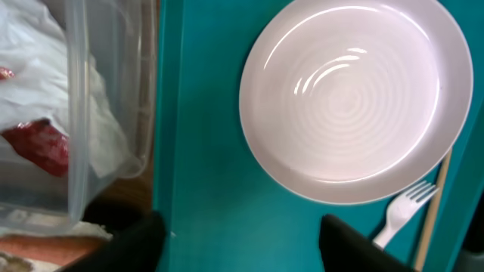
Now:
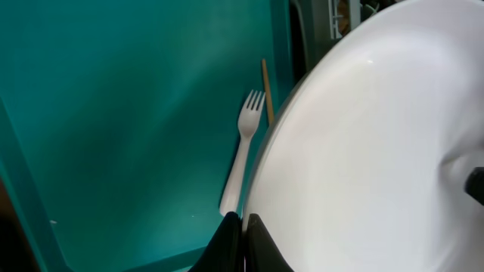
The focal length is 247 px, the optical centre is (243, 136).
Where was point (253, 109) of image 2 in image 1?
[413, 200]
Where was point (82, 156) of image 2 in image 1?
[219, 185]
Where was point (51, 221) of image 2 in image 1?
[171, 233]
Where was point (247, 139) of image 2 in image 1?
[392, 230]
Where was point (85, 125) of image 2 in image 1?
[233, 159]
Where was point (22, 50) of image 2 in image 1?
[209, 77]
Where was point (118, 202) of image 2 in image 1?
[232, 238]
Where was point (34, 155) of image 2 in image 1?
[181, 171]
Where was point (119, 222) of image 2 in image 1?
[226, 256]
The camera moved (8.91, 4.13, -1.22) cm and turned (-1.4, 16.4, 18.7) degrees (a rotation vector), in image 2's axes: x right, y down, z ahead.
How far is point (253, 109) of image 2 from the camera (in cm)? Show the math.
In image 1: (413, 200)
Lens distortion: small
With the camera's turn undone = (413, 200) rotated by (1.4, -16.4, -18.7) degrees = (333, 146)
Disparity in x = 333 − 253 = 80 px
Pixels from centre = 333 − 243 = 90 px
Depth = (focal length × move right − pixels from centre × move ahead) ÷ disparity = (247 × 8.91 − 90 × (-1.22)) ÷ 80 = (2200.77 − (-109.8)) ÷ 80 = 2310.57 ÷ 80 = 28.9 cm
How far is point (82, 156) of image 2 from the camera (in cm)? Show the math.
In image 1: (219, 185)
Lens distortion: small
With the camera's turn undone = (219, 185) rotated by (1.4, -16.4, -18.7) degrees = (163, 199)
Disparity in x = 163 − 82 = 81 px
Pixels from centre = 163 − 243 = -80 px
Depth = (focal length × move right − pixels from centre × move ahead) ÷ disparity = (247 × 8.91 − (-80) × (-1.22)) ÷ 81 = (2200.77 − 97.6) ÷ 81 = 2103.17 ÷ 81 = 26.0 cm
